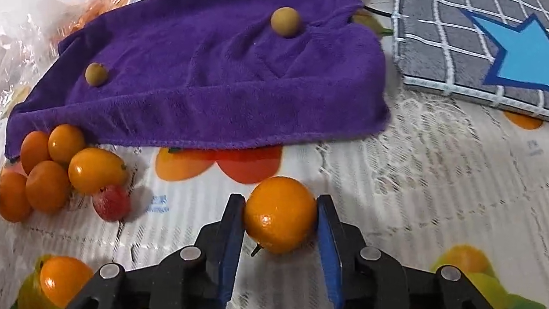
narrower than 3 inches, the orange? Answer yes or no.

yes

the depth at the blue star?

about 7.2 inches

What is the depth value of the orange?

about 4.1 inches

